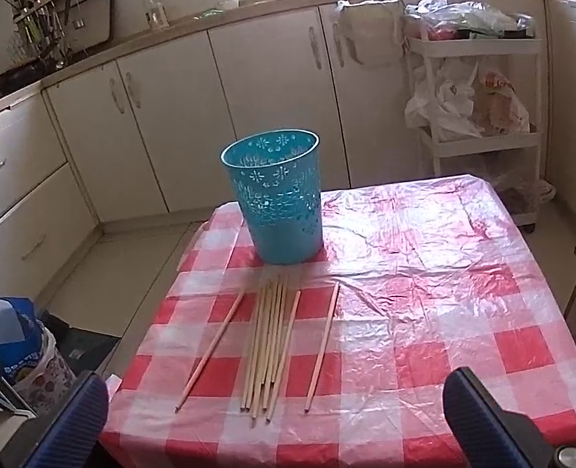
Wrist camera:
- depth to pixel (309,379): 39.5 cm
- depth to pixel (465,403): 10.0 cm
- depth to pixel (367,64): 121.1 cm
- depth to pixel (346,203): 69.2 cm
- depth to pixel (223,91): 134.2 cm
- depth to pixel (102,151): 152.5 cm
